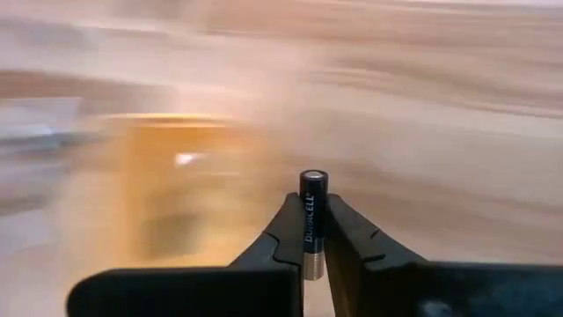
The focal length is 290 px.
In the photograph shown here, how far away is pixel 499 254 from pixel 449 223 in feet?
0.112

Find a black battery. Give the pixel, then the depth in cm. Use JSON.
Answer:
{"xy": [314, 211], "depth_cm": 9.6}

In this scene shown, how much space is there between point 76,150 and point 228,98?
0.551 ft

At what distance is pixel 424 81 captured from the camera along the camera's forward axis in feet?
0.624

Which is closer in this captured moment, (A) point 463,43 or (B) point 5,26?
(A) point 463,43

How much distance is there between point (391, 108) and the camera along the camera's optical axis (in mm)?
196

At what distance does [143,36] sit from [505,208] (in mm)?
308

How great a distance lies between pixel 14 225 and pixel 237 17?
0.317 meters

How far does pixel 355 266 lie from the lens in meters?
0.061

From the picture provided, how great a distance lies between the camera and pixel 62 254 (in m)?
0.281

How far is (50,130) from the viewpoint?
0.930ft

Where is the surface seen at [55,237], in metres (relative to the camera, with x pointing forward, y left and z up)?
(0.283, 0.232, -0.078)

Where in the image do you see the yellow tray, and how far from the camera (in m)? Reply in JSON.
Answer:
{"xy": [167, 194], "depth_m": 0.244}

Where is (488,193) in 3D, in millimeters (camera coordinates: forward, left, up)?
(181, -129, -22)

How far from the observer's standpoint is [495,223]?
18.0 cm

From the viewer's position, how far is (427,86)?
19.0 cm

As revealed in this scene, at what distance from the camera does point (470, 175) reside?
0.603ft

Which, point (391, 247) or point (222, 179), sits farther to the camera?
point (222, 179)

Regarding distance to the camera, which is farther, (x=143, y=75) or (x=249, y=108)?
(x=143, y=75)
